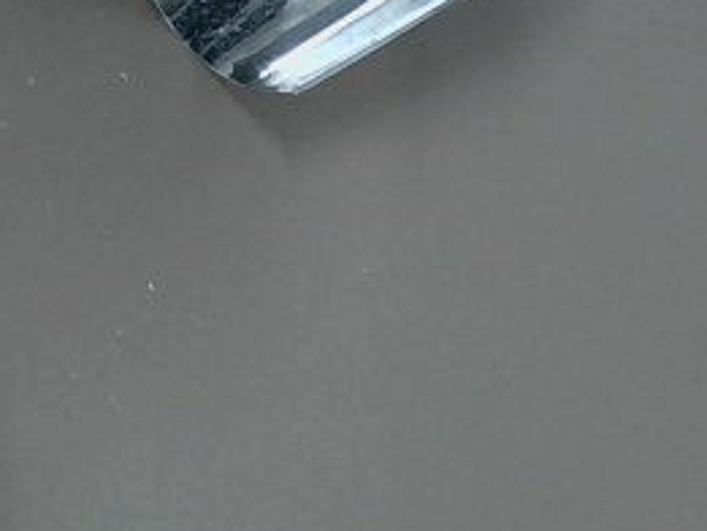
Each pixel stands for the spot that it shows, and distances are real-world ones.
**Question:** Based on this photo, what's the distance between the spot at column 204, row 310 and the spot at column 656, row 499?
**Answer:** ~15.1 centimetres

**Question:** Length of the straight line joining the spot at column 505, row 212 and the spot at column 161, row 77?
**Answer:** ~11.1 centimetres

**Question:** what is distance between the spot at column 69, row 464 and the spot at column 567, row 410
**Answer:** ~15.2 centimetres

